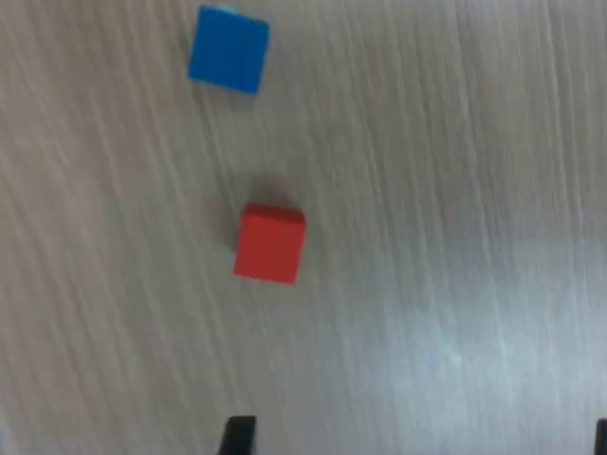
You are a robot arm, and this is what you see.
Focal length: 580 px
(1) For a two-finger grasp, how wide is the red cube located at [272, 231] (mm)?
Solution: 24 mm.
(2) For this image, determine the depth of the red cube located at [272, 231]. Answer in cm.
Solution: 22.2 cm.
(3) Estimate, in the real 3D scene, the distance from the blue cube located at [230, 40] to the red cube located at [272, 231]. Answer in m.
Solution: 0.071 m.
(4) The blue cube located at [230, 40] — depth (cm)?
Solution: 20.5 cm.
